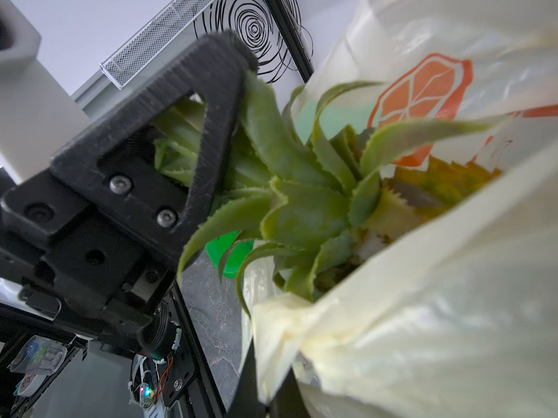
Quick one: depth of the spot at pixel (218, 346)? 39.5 cm.
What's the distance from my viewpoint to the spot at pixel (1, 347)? 80.3 cm.
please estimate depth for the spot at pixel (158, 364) 42.2 cm.
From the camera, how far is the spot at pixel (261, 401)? 6.0 cm.
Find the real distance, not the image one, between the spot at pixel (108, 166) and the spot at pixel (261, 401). 8.9 cm.
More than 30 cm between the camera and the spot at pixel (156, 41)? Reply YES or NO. YES.
